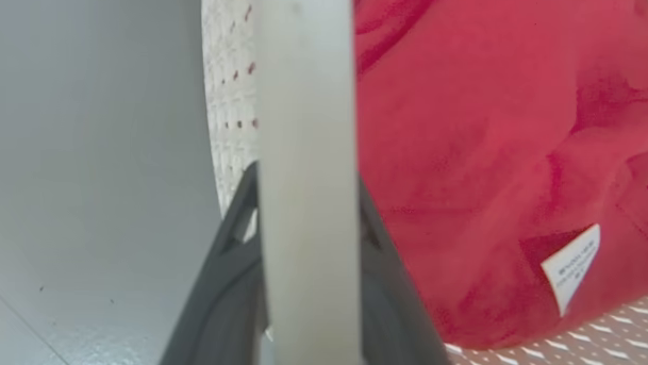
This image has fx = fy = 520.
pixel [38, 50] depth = 0.165m
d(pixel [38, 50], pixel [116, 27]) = 0.026m
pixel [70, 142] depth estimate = 0.173m
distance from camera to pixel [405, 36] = 0.153m
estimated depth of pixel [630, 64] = 0.185m
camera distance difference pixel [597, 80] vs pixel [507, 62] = 0.023m
